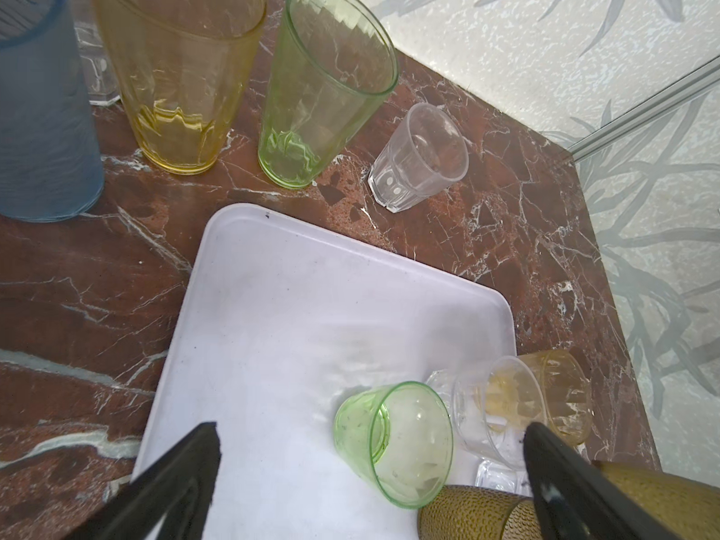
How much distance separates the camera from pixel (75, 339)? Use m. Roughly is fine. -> 0.20 m.
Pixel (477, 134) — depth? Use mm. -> 520 mm.
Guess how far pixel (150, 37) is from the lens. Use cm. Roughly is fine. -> 15 cm.
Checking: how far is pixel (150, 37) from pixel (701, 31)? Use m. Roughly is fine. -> 0.83 m.
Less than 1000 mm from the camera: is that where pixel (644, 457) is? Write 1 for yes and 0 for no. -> 1
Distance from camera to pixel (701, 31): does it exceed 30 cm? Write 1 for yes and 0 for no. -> 1
